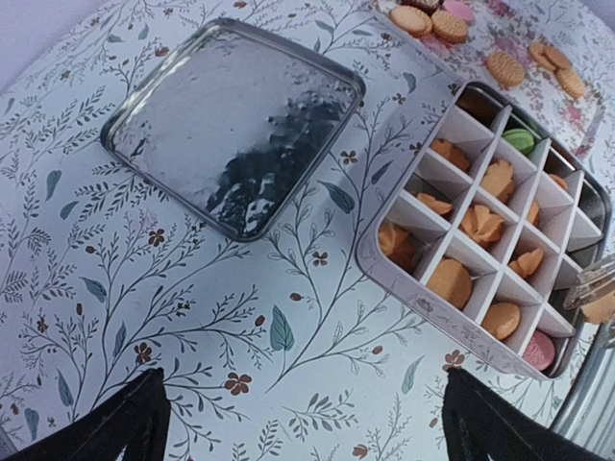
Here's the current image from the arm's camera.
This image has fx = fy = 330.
Which half of the photo should I crop off to keep the part of the tray at (575, 216), right or left?
A: left
B: right
A

When listing objects in order starting from the image's left edge, does the lid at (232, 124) come after or before the gripper?
A: after
B: before
B

